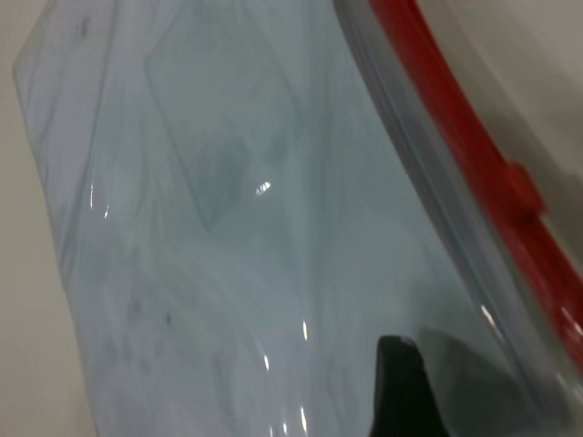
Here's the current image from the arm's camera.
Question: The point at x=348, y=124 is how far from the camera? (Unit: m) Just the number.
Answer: 0.176

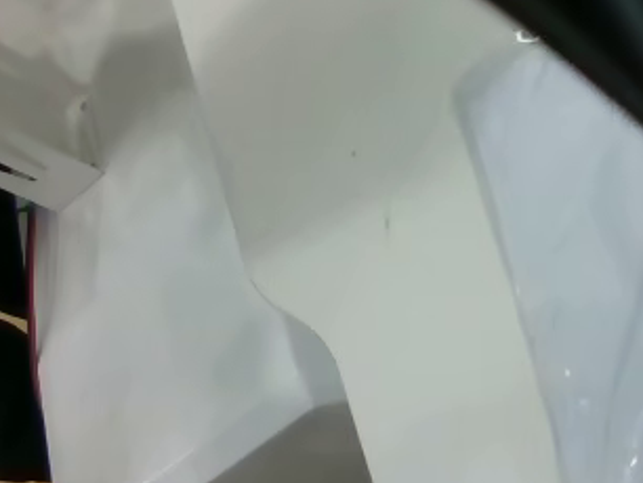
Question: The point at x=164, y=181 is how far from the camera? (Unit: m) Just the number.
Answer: 0.976

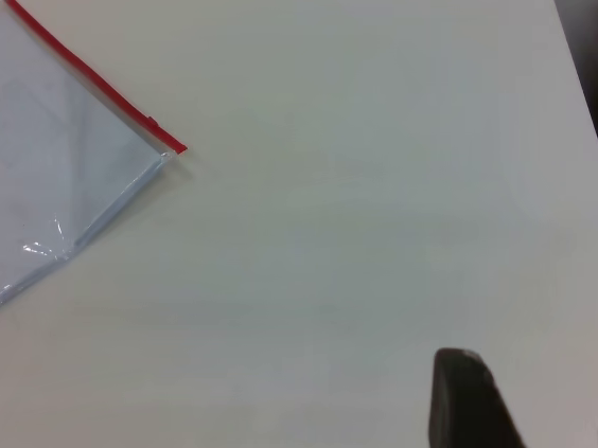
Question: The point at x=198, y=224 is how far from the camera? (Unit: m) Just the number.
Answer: 0.548

